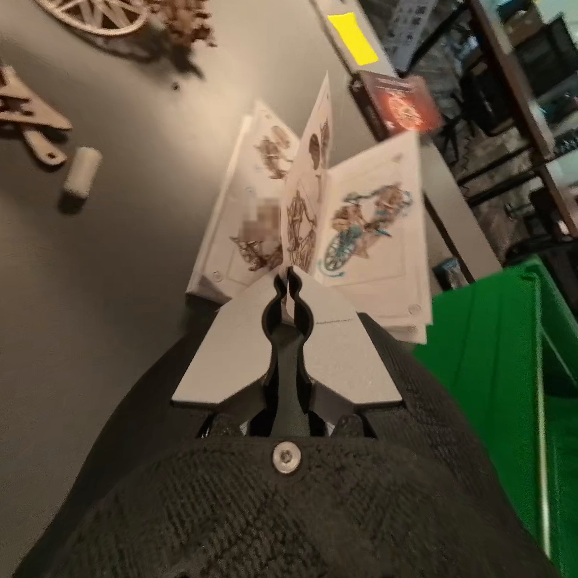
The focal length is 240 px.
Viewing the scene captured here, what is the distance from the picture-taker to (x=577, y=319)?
1.468 m

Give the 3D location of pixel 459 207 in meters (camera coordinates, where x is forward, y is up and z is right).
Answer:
(0.447, 0.150, 0.314)

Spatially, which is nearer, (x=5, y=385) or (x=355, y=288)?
(x=5, y=385)

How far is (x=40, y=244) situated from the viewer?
118 millimetres

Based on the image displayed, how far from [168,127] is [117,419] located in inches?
7.39

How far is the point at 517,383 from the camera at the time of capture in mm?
158

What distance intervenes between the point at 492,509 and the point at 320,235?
180mm

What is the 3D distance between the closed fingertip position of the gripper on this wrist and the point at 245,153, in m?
0.116

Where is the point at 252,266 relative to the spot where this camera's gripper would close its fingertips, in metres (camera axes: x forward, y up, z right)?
(0.020, 0.002, -0.026)

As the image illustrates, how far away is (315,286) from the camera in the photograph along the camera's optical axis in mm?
113

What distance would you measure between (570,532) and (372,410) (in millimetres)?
345

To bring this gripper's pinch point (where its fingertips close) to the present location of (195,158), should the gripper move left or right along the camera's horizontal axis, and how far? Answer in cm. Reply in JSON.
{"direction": "left", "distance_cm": 6.7}

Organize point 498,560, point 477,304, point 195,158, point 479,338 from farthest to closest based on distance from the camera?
point 477,304 → point 479,338 → point 195,158 → point 498,560

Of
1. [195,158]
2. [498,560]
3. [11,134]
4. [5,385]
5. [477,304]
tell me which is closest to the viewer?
[498,560]

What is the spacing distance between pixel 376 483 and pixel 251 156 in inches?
8.72

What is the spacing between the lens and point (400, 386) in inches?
2.69

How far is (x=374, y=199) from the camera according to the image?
19.0 centimetres

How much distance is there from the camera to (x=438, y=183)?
0.418 meters

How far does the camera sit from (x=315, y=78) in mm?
292

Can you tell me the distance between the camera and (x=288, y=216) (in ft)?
0.448

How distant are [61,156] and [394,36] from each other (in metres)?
2.509

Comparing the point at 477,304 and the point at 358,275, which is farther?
the point at 477,304

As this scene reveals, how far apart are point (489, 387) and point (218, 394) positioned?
0.194 m

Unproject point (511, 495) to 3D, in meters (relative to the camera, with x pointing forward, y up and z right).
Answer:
(0.119, -0.102, 0.110)

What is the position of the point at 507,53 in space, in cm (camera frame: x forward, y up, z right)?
(150.1, 145.6, 135.4)

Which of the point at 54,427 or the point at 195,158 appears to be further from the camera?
the point at 195,158

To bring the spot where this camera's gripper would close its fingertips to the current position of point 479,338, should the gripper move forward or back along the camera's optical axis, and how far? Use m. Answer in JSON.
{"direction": "forward", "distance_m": 0.054}
